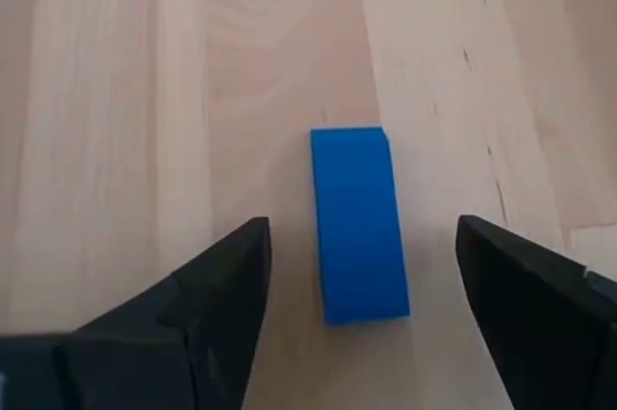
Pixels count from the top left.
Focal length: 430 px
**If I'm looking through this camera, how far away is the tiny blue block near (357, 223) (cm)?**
Roughly 11.3 cm from the viewpoint.

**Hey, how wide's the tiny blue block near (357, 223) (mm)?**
My estimate is 22 mm.

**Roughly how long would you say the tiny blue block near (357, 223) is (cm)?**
Somewhere around 5.1 cm.

